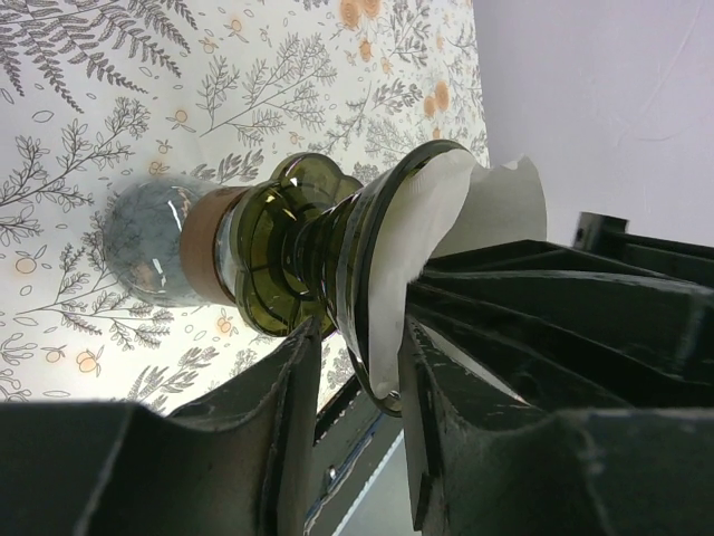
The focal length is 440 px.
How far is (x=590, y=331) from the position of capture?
12.2 cm

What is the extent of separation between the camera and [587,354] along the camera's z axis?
0.123 metres

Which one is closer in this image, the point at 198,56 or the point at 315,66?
the point at 198,56

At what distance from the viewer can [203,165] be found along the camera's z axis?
1.041 feet

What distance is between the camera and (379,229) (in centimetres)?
13.8

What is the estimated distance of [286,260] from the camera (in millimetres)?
205

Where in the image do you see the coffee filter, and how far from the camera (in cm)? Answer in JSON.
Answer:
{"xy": [491, 206], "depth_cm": 18.4}

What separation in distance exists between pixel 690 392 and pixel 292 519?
9.8 centimetres

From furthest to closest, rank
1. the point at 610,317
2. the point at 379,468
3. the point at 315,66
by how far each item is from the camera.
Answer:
1. the point at 379,468
2. the point at 315,66
3. the point at 610,317

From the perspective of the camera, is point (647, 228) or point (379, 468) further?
point (647, 228)

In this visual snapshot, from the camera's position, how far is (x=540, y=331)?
135mm

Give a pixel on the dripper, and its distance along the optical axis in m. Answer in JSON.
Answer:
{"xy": [325, 251], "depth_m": 0.172}

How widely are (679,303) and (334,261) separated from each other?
0.104 metres

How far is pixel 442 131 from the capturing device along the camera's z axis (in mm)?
604

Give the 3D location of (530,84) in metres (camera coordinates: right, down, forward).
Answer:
(0.272, -0.302, 0.709)

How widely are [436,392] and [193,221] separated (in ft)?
0.608

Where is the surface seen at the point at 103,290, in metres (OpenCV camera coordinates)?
(-0.162, 0.013, 0.270)

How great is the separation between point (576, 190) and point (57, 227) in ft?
2.488

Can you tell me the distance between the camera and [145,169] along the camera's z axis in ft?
0.931
